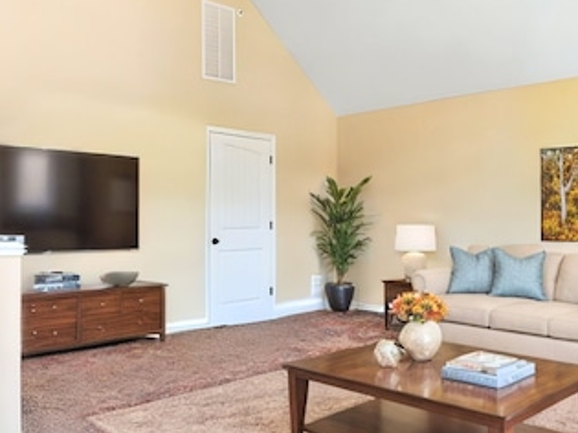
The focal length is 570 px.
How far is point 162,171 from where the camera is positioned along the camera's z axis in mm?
6091

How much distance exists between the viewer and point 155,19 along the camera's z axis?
6051mm

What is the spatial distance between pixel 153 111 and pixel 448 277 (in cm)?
340

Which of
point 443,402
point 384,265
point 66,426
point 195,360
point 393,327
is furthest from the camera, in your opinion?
point 384,265

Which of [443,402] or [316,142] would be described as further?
[316,142]

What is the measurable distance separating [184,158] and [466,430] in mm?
4403

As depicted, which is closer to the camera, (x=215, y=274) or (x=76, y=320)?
(x=76, y=320)

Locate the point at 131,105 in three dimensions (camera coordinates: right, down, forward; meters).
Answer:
(-1.52, -1.08, 5.91)

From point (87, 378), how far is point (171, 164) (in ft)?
8.33

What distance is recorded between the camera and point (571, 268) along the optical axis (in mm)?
4653

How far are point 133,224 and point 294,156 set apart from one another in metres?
2.27

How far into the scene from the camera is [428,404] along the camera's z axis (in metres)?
2.25

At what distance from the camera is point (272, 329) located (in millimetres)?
6094

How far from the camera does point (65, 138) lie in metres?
5.50

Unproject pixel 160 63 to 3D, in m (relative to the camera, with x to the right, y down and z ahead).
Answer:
(-1.28, -1.55, 6.10)

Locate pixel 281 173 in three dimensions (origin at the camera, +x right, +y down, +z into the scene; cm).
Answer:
(-6, -52, 708)

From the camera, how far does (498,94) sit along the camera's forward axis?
229 inches

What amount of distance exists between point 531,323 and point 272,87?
4184 millimetres

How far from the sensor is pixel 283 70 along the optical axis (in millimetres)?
7111

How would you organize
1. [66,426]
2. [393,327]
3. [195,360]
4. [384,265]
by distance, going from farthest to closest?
[384,265]
[393,327]
[195,360]
[66,426]

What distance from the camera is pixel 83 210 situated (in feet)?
18.0

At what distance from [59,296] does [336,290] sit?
10.7 feet

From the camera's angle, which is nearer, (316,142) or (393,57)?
(393,57)
